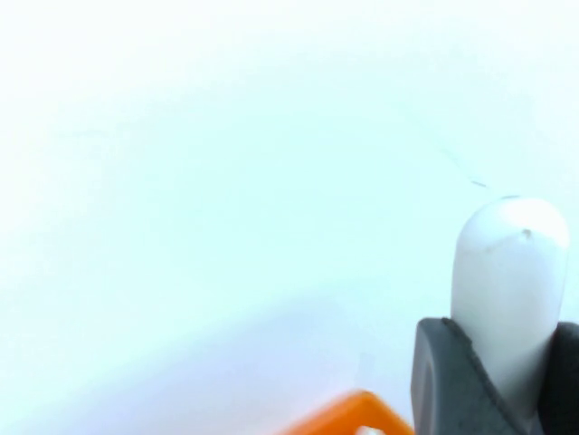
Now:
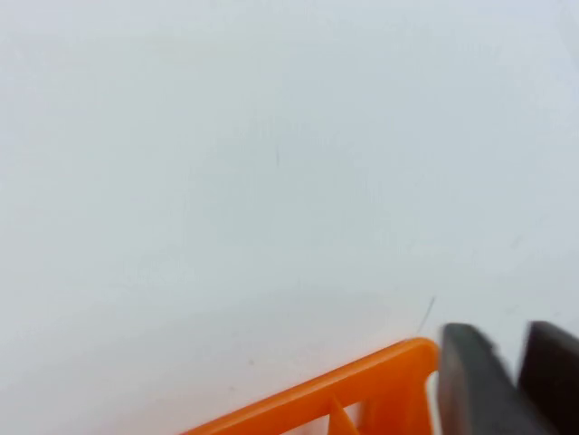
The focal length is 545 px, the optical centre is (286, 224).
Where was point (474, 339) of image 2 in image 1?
on the gripper
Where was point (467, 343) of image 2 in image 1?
on the gripper
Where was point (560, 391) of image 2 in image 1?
on the gripper
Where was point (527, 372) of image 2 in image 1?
on the gripper
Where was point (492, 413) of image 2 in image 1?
on the gripper
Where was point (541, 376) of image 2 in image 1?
on the gripper
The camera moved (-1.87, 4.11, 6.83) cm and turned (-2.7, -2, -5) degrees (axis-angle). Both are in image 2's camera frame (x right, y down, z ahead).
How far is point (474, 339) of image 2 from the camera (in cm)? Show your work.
Match in image 1: it moves with the camera, so can't triangulate
Depth by eye ≈ 10.5 cm
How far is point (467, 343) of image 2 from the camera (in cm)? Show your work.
Match in image 1: it moves with the camera, so can't triangulate
Depth by eye ≈ 10.2 cm
